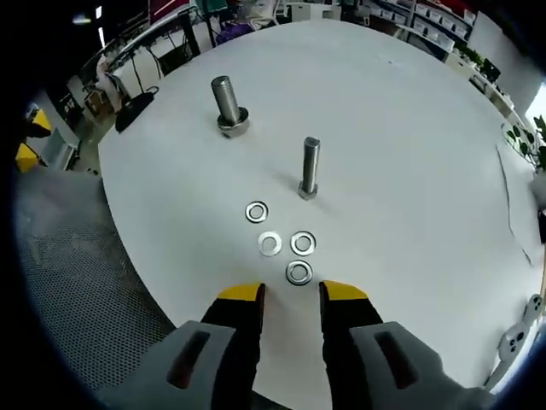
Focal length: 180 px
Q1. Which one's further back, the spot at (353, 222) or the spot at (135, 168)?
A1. The spot at (135, 168).

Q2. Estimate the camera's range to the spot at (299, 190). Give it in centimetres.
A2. 15.1 cm.

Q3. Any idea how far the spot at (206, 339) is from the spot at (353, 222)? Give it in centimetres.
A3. 12.9 cm.

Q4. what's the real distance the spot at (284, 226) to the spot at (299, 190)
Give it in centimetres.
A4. 3.4 cm.

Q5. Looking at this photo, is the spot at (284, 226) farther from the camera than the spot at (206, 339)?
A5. Yes.

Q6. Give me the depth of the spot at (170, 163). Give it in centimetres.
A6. 18.0 cm.

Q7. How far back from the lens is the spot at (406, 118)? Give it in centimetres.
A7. 18.9 cm.

